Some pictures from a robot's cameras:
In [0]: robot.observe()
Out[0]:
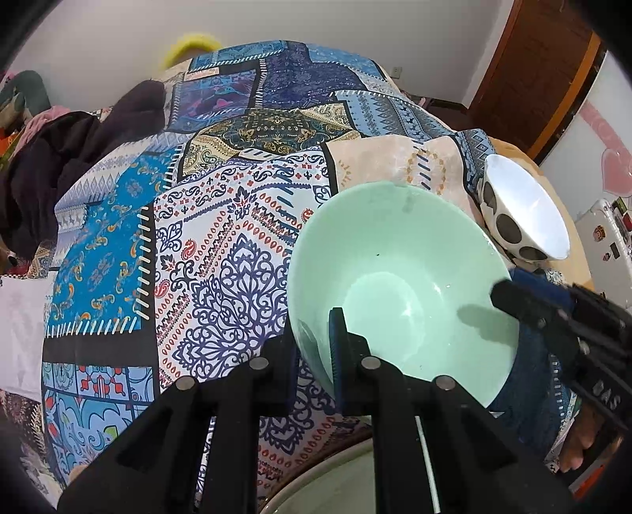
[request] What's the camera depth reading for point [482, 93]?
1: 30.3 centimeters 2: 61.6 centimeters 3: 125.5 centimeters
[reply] 3
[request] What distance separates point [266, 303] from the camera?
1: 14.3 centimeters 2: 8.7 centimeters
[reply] 1
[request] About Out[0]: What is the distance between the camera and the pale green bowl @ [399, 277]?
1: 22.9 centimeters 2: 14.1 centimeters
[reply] 2
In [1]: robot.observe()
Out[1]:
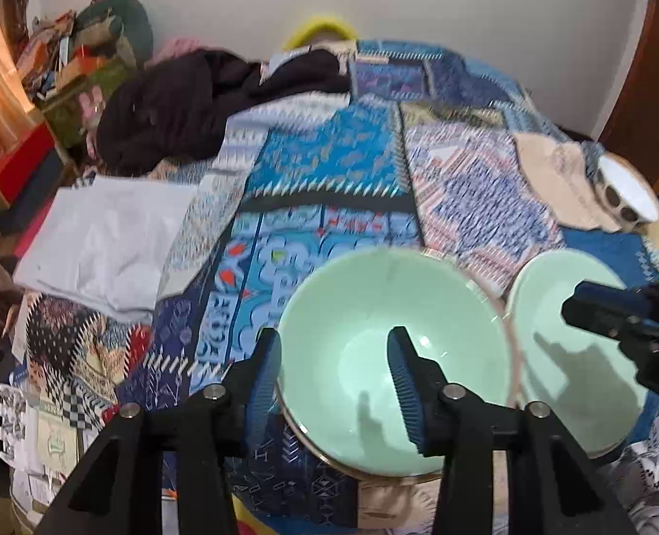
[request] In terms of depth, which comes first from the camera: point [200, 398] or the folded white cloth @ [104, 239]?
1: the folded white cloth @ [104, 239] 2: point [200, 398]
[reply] 2
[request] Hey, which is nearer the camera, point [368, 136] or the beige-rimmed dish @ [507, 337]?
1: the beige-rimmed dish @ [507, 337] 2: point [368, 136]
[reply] 1
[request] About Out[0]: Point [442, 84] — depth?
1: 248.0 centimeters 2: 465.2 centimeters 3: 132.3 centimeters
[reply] 3
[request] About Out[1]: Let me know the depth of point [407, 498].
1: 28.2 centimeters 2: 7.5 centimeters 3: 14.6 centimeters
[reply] 3
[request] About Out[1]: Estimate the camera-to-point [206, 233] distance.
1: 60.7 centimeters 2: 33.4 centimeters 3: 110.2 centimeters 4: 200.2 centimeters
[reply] 2
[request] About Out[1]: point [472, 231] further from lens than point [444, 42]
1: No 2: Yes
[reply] 1
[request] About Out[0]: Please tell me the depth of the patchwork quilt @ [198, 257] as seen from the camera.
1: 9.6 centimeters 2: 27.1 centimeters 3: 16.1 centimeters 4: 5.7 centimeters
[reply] 3
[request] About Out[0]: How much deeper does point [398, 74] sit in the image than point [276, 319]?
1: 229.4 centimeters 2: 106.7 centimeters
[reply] 2
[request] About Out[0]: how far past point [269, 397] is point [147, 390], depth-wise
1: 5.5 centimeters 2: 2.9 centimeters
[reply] 1
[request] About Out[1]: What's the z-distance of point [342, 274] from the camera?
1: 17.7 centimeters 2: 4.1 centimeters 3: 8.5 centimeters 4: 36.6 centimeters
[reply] 1
